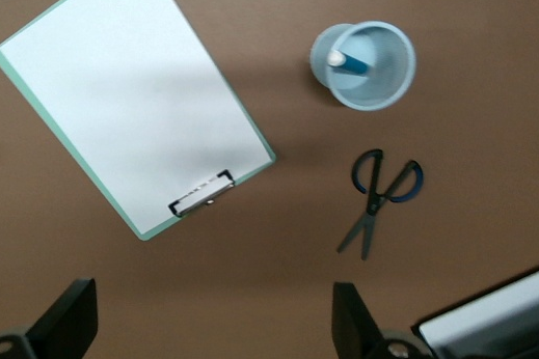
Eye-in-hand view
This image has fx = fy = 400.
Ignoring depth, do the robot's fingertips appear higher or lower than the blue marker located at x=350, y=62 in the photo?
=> Lower
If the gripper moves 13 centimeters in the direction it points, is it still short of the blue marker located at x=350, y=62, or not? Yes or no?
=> Yes
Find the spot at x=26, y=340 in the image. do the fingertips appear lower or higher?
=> Higher
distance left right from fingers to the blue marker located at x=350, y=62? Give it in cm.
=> right 12.4
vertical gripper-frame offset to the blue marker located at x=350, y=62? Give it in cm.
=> up 11.6
